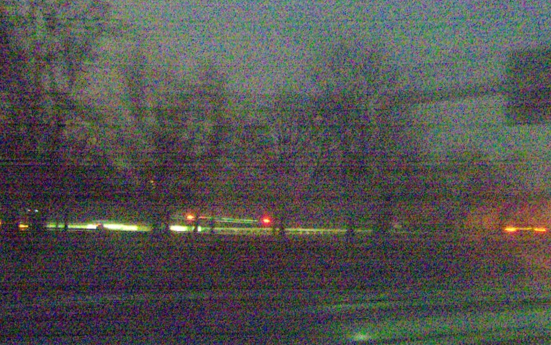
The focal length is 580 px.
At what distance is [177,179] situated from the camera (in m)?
24.8

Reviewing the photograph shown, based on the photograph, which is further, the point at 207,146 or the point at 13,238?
the point at 13,238

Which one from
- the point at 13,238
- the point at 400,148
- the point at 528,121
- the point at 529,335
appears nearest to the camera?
the point at 529,335

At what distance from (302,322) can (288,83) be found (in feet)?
2.95

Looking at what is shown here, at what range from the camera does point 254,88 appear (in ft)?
7.68

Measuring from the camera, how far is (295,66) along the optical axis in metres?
2.38

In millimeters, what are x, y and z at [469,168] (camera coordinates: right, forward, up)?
(26517, 81493, 413)

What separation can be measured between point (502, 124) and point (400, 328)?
19.7 m

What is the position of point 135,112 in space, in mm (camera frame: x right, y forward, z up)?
(-5858, 24374, 2377)

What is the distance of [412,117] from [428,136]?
2223 millimetres

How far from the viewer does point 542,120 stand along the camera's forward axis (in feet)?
65.7

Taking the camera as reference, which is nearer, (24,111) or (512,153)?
(24,111)

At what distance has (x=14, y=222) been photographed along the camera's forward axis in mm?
45110

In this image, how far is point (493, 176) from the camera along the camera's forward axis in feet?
236

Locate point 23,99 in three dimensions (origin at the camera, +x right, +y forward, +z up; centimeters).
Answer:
(-1047, 2423, 291)

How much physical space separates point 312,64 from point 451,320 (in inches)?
54.2

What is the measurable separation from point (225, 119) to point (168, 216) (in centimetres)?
543

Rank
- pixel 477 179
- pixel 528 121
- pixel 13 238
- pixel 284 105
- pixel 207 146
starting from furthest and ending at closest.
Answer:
1. pixel 477 179
2. pixel 13 238
3. pixel 207 146
4. pixel 528 121
5. pixel 284 105

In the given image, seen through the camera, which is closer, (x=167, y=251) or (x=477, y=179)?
(x=167, y=251)

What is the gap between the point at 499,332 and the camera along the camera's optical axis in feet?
10.2

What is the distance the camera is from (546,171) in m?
63.3

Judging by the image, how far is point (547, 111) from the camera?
20.1 meters

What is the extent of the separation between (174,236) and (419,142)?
2702 cm
